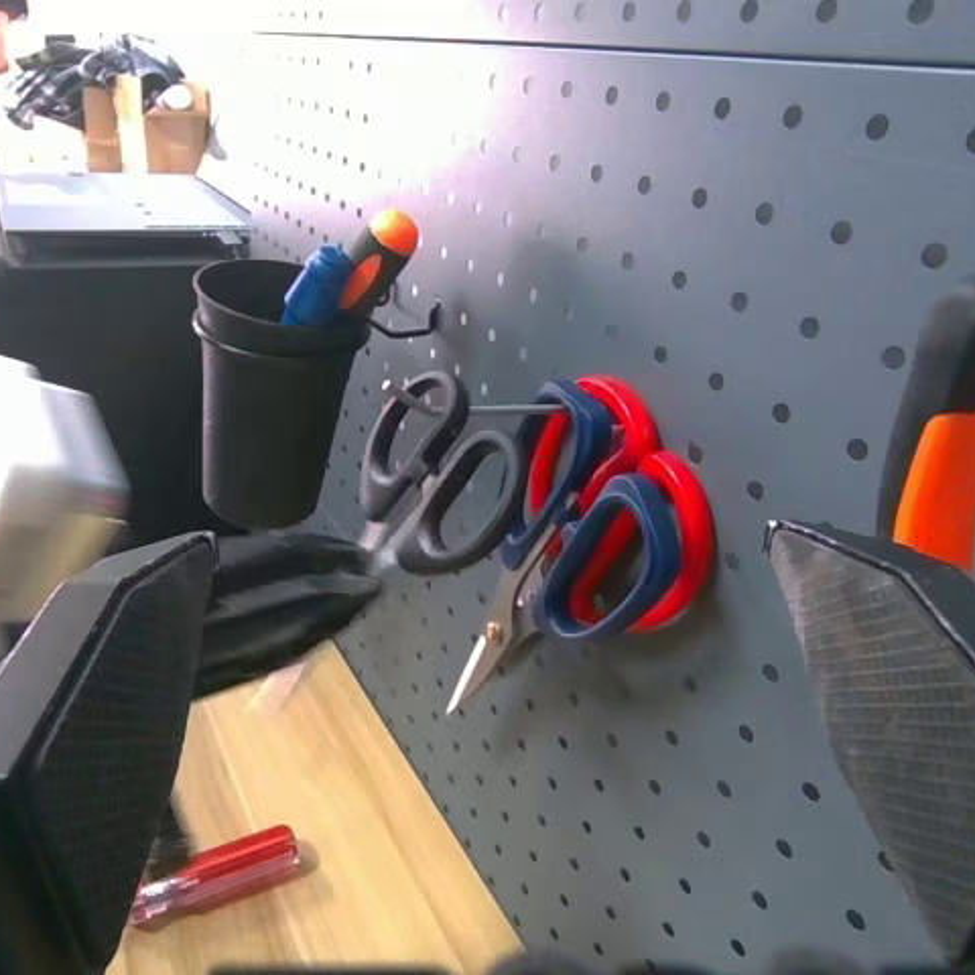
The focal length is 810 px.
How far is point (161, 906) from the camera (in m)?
0.402
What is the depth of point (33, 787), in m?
0.061
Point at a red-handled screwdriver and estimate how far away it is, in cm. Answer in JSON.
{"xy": [218, 874], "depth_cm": 41.7}
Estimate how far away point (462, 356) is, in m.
0.414
